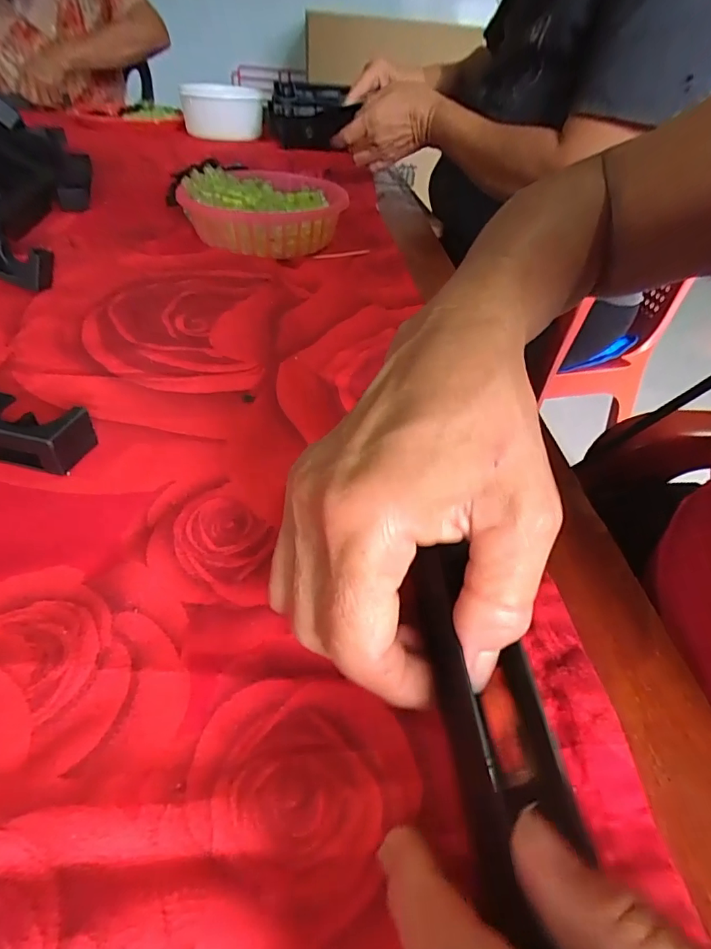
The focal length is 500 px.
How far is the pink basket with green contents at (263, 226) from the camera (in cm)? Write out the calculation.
Edges: (177, 187), (346, 209)
Physical size: about 18.0 cm
Size in the image = sqrt((346 - 177)^2 + (209 - 187)^2) = 170 px
Distance = focal length * physical size / size in the image = 500 * 18.0 / 170 = 52.9 cm
